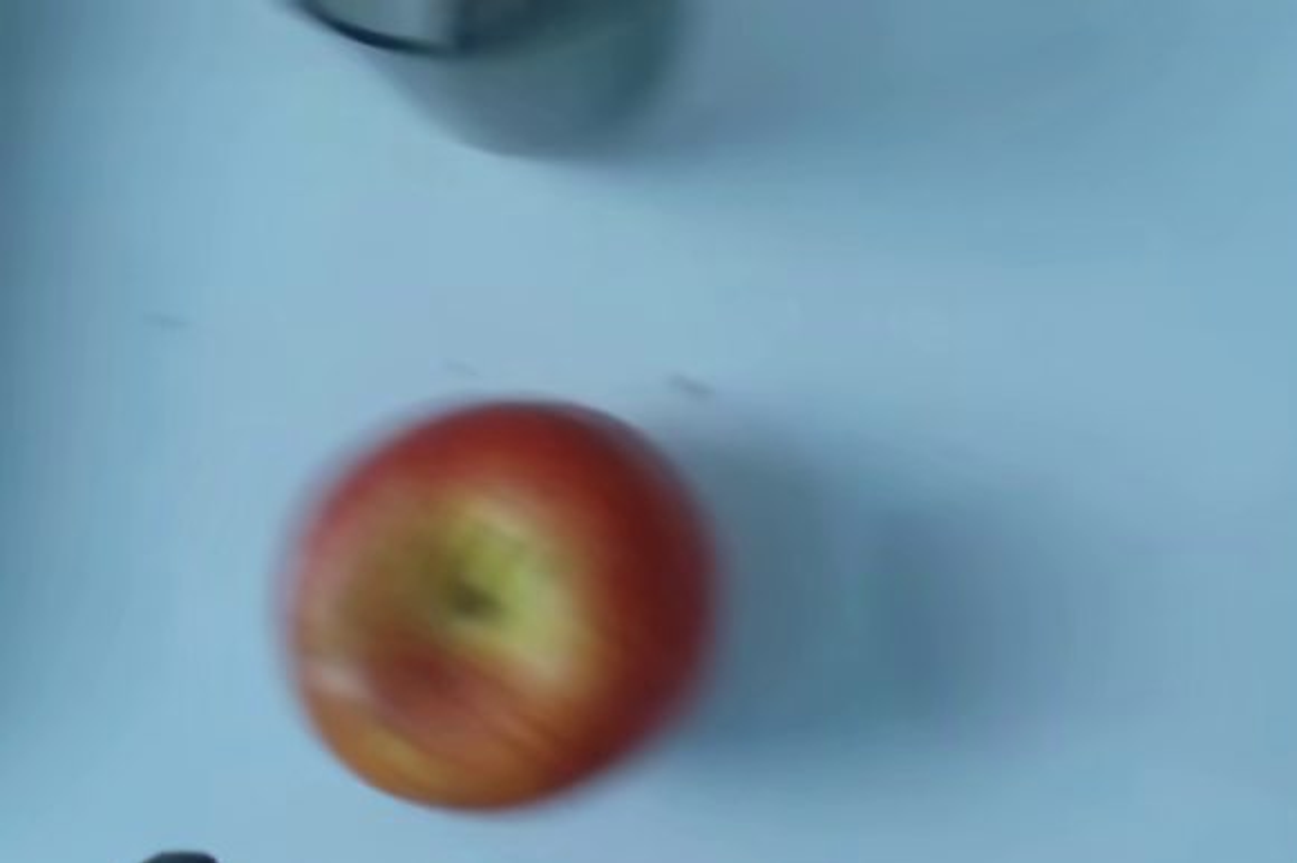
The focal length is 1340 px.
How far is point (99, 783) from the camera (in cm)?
29.7
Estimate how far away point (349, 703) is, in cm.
21.9
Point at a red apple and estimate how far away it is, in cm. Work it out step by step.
Position in the image: (499, 580)
Opposite edges: (289, 605), (709, 605)
Span in the image = 709 - 289 = 420 px
Physical span: about 7.2 cm
Depth = focal length * physical span / span in the image = 1340 * 7.2 / 420 = 23.0 cm
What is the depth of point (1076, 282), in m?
0.284
